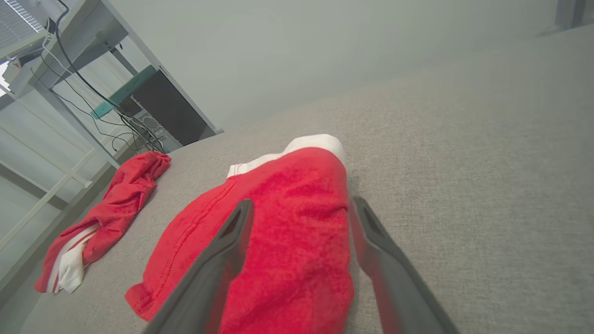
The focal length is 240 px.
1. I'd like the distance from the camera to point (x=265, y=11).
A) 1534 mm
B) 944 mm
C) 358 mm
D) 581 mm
D
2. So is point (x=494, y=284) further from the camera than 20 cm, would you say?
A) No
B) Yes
A
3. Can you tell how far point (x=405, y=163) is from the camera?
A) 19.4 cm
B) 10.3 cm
A
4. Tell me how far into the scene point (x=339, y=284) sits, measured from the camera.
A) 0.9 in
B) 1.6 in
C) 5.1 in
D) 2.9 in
C
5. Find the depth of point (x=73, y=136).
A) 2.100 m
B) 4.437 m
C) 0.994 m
A
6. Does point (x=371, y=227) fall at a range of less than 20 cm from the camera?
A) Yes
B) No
A
